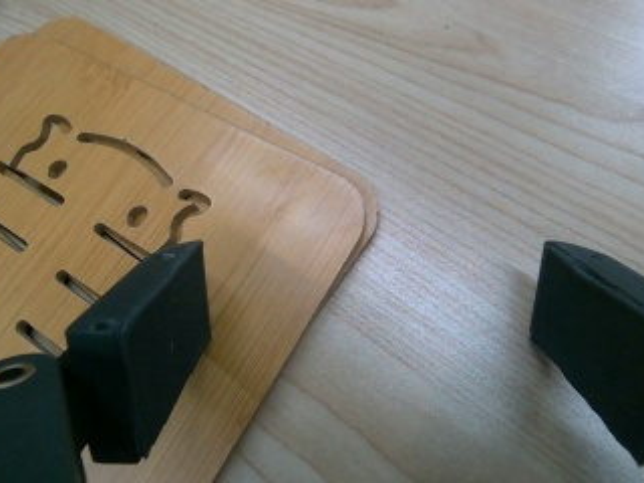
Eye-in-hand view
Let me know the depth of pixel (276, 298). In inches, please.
4.0 in

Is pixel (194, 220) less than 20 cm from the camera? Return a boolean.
true

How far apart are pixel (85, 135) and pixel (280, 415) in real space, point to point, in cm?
9.7 cm

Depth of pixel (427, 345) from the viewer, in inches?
4.0 in

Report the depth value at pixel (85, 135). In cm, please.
12.9 cm

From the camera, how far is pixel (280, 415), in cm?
10.1 cm

